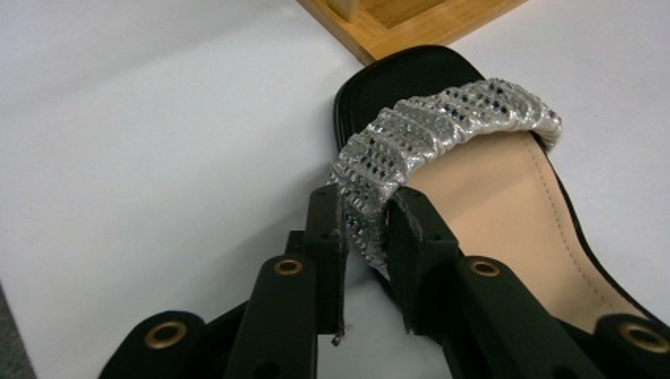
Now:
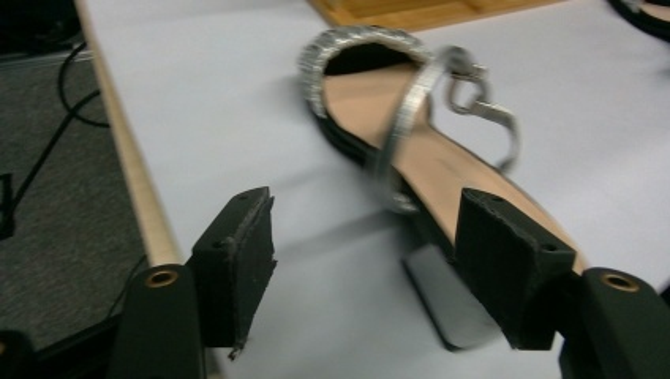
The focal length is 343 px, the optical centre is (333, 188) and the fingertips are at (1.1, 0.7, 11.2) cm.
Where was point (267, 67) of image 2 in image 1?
[261, 166]
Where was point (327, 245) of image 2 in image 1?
out of view
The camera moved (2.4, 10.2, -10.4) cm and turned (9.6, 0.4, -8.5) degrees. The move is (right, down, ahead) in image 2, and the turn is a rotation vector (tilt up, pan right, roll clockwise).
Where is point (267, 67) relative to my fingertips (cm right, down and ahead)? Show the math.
Same point in image 1: (261, 166)
Lens distortion: small
Corrected for the turn = (261, 166) rotated by (-9.6, -0.4, 8.5) degrees = (258, 213)
Shift in y = 213 - 67 = 146 px
Pixels from centre = 213 - 188 = 25 px
Depth = (focal length × move down - pixels from centre × move ahead) / shift = (343 × 10.2 - 25 × (-10.4)) / 146 = (3498.6 - (-260)) / 146 = 3758.6 / 146 = 25.7 cm
Right of the camera = (x - centre x) × depth / focal length = (267 - 333) × 25.7 / 343 = -4.9 cm
Down from the camera = (y - centre y) × depth / focal length = (67 - 188) × 25.7 / 343 = -9.1 cm
Offset = (right, down, depth) - fingertips = (-4.9, -9.1, 25.7) - (1.1, 0.7, 11.2) = (-6.0, -9.8, 14.5) cm
Between the fingers? no
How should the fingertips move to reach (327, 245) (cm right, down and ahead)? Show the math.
Same point in image 1: out of view, so can't triangulate
Estimated depth ≈ 18.3 cm
Right of the camera = (x - centre x) × depth / focal length = (327 - 333) × 18.3 / 343 = -0.3 cm
Down from the camera = (y - centre y) × depth / focal length = (245 - 188) × 18.3 / 343 = 3.0 cm
Offset = (right, down, depth) - fingertips = (-0.3, 3.0, 18.3) - (1.1, 0.7, 11.2) = (-1.4, 2.3, 7.1) cm
Between the fingers? no
